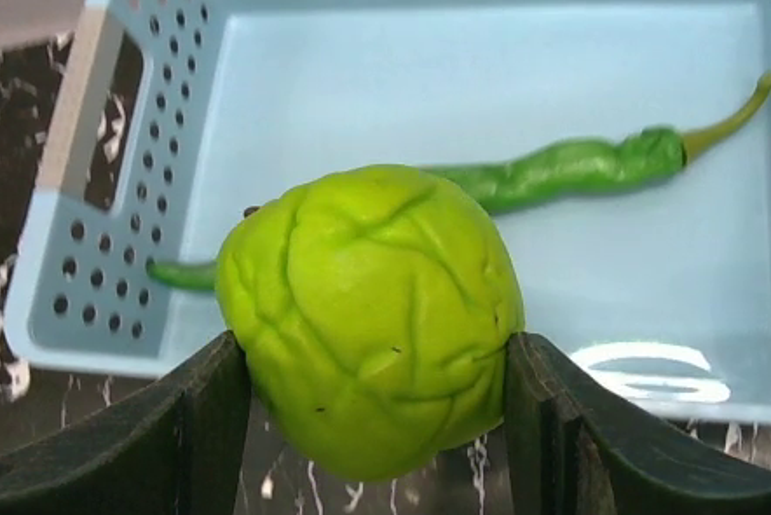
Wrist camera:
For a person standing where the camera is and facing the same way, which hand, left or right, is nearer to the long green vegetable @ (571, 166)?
right
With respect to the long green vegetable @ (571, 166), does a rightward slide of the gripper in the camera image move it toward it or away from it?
toward it
